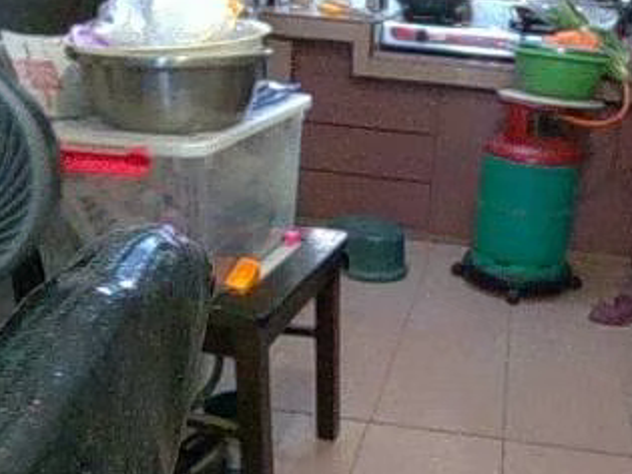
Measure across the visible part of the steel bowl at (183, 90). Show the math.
Actual size ≈ 21.8 cm
Edges: (84, 90), (251, 91)
Apparent size = sqrt((251 - 84)^2 + (91 - 90)^2) = 167 px
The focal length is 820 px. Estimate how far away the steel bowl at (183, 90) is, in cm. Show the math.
Distance from the camera = focal length * actual size / apparent size = 820 * 21.8 / 167 = 107.0 cm
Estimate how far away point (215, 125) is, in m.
1.103
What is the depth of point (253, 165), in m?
1.182
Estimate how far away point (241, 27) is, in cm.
107.9
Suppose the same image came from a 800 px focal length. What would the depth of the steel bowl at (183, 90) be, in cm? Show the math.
Distance from the camera = focal length * actual size / apparent size = 800 * 21.8 / 167 = 104.4 cm
